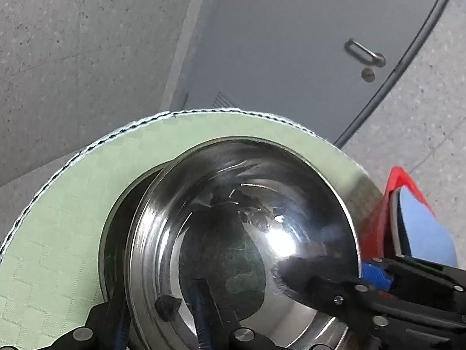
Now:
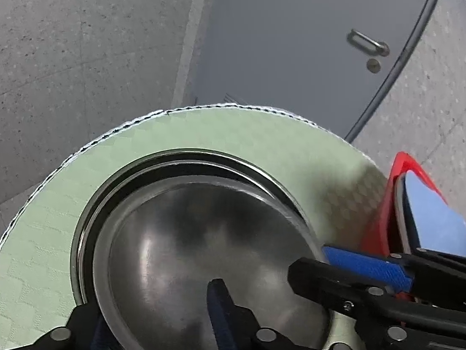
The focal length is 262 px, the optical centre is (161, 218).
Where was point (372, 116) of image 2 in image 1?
[363, 126]
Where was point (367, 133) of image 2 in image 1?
[356, 140]
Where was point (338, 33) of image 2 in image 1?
[336, 42]
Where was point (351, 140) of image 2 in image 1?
[341, 146]
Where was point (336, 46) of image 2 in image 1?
[332, 54]
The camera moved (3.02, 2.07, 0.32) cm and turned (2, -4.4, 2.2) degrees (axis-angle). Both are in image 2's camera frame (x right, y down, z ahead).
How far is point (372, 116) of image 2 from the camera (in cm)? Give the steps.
Same point in image 1: (363, 126)
Lens distortion: too large to triangulate
Estimated depth ≈ 66.9 cm
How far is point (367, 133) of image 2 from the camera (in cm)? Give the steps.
Same point in image 1: (356, 140)
Lens distortion: too large to triangulate
Estimated depth ≈ 72.0 cm
